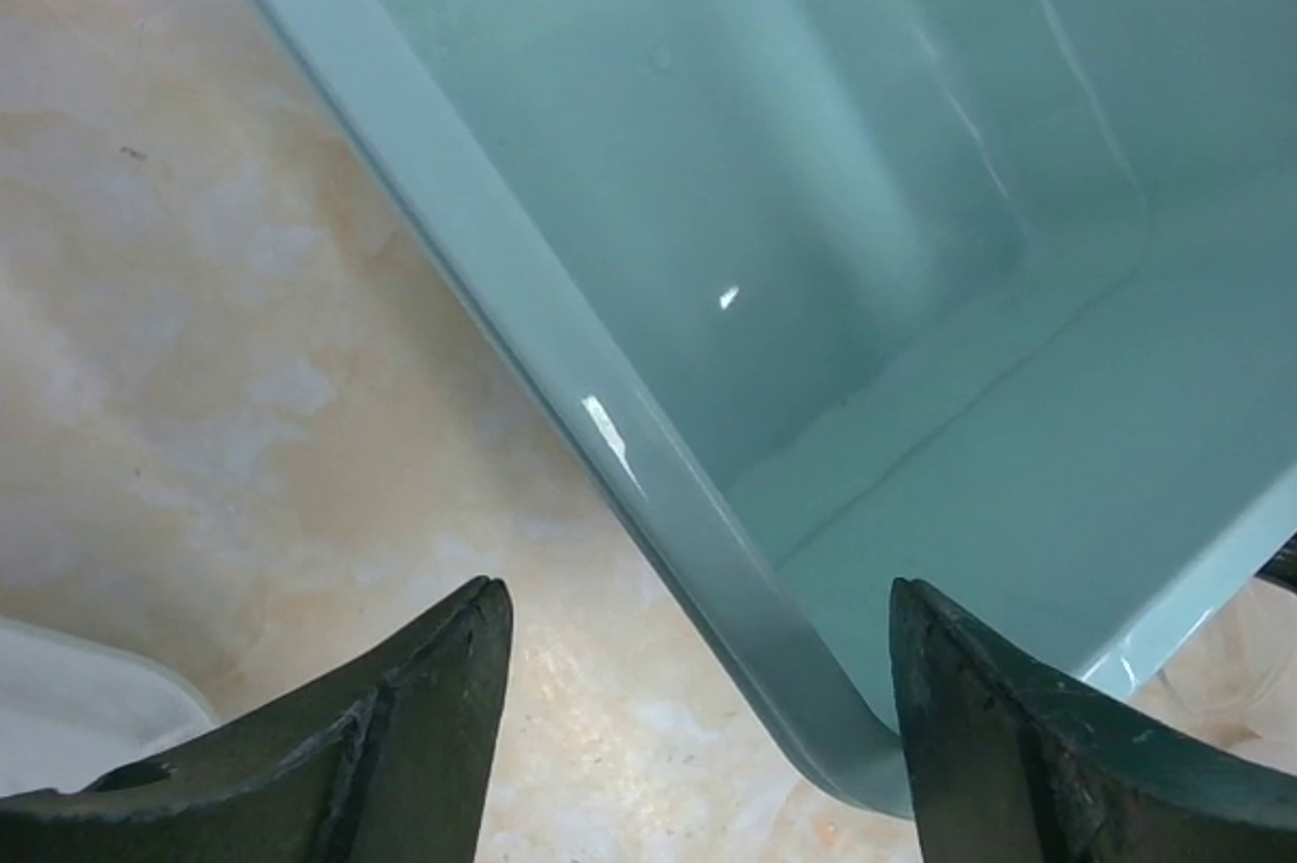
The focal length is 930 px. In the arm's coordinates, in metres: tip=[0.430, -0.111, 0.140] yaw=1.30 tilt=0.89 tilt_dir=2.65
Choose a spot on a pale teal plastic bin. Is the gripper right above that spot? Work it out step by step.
Pale teal plastic bin: pixel (973, 271)
Spot straight below the gripper: (695, 605)
Offset right in the picture: about 0.129 m
Offset up in the picture: about 0.089 m
Picture right, in the arm's axes = (cos(yaw), sin(yaw)) = (cos(1.30), sin(1.30)) = (0.267, 0.964)
Picture up, in the arm's axes = (-sin(yaw), cos(yaw)) = (-0.964, 0.267)
Move = offset right * picture right + offset up * picture up = 0.129 * (0.267, 0.964) + 0.089 * (-0.964, 0.267) = (-0.051, 0.148) m
New position = tip + move = (0.430, -0.111) + (-0.051, 0.148) = (0.379, 0.037) m
Distance to move = sqrt((-0.051)^2 + 0.148^2) = 0.157 m
Lined up (within 0.02 m)? 0.157 >= 0.02, so no
